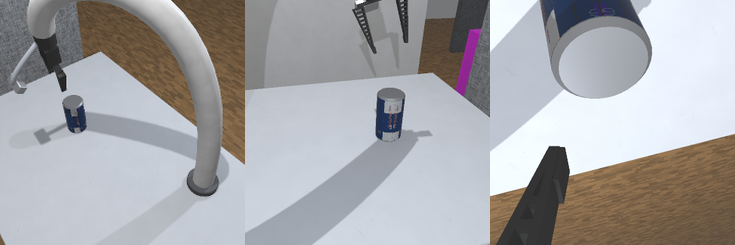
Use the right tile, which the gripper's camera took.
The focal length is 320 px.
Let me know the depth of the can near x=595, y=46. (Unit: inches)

7.6 inches

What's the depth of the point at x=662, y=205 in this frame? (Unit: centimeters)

234.5 centimeters

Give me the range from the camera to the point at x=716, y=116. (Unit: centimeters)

49.7 centimeters

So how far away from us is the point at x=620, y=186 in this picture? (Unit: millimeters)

1967 millimeters

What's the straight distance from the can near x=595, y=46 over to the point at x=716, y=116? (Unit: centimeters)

35.0 centimeters

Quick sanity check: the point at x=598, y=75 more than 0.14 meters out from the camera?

yes

